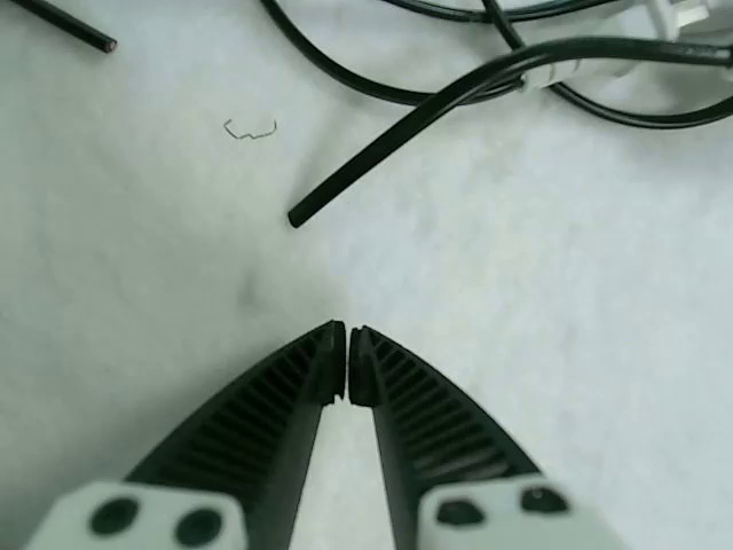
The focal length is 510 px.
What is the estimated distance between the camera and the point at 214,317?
0.129 metres

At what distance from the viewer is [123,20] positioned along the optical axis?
12.6 cm

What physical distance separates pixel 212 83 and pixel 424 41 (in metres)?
0.056

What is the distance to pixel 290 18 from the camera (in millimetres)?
133

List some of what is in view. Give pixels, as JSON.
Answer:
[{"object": "black cable", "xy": [378, 150]}]

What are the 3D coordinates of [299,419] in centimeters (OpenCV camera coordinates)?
(-1.5, 2.8, 9.9)

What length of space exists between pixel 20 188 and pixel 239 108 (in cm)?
5.5

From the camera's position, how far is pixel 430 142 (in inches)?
5.47

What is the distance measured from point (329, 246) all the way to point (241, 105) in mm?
42

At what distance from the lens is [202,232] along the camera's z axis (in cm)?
12.9

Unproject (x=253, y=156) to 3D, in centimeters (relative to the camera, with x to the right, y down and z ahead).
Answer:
(-3.2, -3.0, 13.1)

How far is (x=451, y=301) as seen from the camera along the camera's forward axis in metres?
0.140

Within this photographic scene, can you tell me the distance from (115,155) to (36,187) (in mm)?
19

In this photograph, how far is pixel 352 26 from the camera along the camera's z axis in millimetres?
135

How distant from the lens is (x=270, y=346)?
13.2cm
